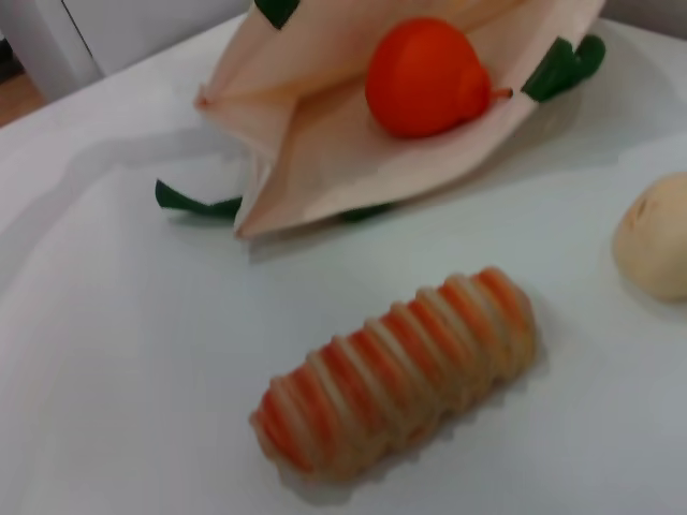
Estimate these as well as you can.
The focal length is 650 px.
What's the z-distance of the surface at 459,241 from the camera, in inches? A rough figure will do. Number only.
15
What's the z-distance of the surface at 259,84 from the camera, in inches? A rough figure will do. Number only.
19
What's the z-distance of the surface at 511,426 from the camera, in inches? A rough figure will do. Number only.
11
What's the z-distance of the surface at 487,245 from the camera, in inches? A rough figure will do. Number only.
15
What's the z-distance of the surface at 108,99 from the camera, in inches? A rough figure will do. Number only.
30
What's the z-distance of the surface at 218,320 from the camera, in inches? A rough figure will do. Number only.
16
